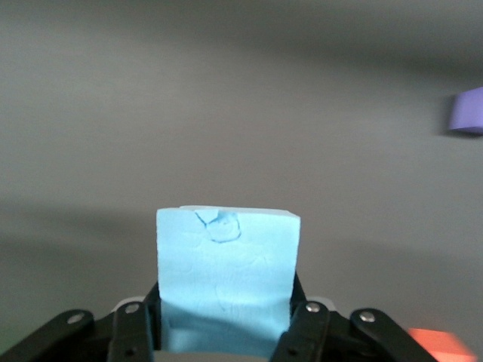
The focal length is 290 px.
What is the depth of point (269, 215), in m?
0.11
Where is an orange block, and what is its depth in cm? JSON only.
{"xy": [445, 347], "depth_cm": 47.1}
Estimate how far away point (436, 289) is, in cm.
50.2
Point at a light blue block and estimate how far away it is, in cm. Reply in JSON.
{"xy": [227, 259], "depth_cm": 11.3}
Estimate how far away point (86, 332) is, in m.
0.11
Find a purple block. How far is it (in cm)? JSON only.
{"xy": [466, 118], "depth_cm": 43.6}
